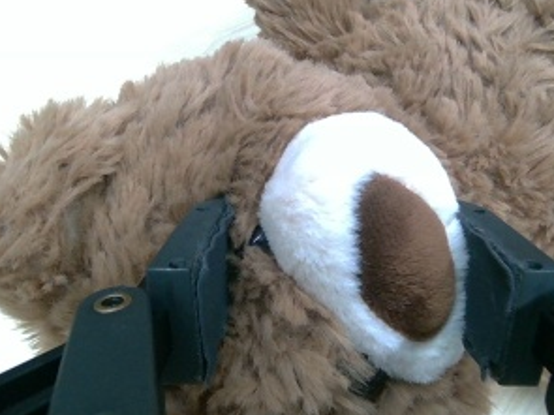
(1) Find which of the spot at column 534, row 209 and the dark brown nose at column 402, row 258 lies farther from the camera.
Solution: The farther one is the spot at column 534, row 209.
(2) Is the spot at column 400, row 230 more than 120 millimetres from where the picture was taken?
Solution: No.
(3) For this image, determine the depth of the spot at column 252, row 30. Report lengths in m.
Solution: 0.249 metres.
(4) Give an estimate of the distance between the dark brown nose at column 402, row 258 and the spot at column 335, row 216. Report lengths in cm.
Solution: ~1.6 centimetres
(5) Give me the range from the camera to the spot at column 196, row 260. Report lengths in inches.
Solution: The camera is 2.9 inches from the spot at column 196, row 260.
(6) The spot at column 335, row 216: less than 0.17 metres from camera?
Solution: Yes.
